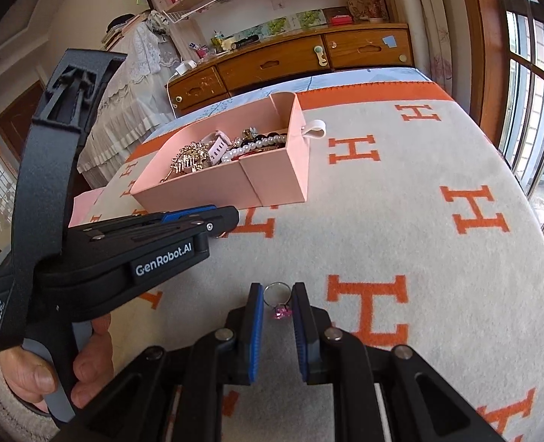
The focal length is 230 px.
From the camera, how far is the surface at (254, 53)?
0.793 m

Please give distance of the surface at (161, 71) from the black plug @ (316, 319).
black plug not visible

The surface at (318, 60) and the surface at (247, 331): which of them is farther from the lens?
the surface at (318, 60)

Distance of the pink box @ (215, 190) from camera < 0.34 m? (yes/no)
yes

